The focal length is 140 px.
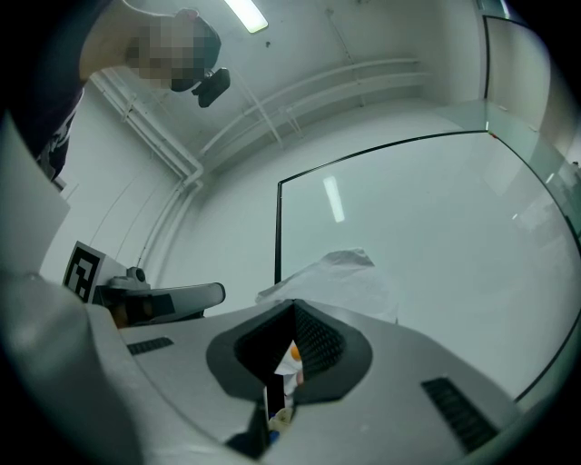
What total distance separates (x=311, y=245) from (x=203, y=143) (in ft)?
9.114

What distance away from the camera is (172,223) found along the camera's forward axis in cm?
140.4

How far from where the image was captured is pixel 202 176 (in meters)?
2.106

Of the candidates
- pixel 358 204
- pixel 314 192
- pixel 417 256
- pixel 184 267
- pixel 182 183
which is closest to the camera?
pixel 417 256

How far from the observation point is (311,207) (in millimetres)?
434

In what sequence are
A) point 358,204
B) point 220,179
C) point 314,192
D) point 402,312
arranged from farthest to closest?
point 220,179 > point 314,192 > point 358,204 > point 402,312

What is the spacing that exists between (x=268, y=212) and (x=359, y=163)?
0.785 meters

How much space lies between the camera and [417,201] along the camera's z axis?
0.286 meters

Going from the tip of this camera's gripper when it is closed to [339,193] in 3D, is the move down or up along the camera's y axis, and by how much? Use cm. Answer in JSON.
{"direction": "up", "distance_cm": 17.2}

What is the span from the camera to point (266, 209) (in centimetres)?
111.8

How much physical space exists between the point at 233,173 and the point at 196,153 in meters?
0.824

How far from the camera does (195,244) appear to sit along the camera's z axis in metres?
1.368

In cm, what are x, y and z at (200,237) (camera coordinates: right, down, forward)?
(-107.1, 6.9, 140.4)

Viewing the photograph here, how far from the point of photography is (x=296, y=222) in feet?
1.406

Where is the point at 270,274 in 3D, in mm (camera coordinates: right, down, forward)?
(-133, 252, 770)

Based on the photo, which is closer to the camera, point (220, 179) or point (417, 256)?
point (417, 256)

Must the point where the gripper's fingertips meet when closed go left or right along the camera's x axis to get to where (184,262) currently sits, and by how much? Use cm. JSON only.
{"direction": "left", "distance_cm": 120.3}

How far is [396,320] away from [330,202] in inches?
13.41

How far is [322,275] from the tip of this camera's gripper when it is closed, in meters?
0.207

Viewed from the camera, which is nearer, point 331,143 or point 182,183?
point 331,143

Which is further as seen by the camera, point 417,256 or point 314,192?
point 314,192

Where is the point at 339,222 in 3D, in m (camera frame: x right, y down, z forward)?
(0.128, -0.026, 0.361)

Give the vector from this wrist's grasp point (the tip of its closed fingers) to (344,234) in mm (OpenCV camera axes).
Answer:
(139, -45, 230)

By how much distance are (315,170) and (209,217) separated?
154.4 cm

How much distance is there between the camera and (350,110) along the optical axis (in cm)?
164.7

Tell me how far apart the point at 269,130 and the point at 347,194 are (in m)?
1.992

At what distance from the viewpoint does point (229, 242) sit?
1.101 meters
